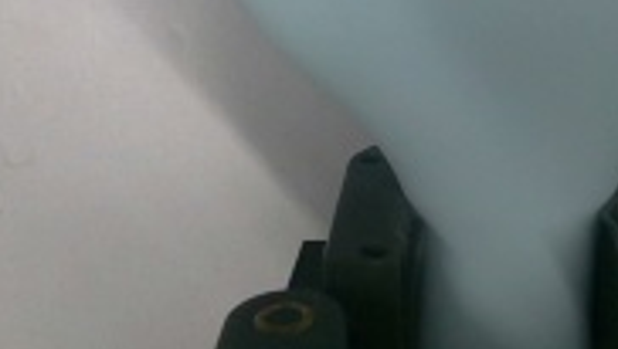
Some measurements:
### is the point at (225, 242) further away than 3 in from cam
yes

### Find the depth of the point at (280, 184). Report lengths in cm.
About 11.1 cm.

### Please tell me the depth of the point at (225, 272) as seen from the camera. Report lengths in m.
Depth: 0.113 m.

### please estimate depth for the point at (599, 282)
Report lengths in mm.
Its depth is about 82 mm.

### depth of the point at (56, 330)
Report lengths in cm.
Maybe 11.6 cm.

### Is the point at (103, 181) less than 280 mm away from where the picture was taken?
yes

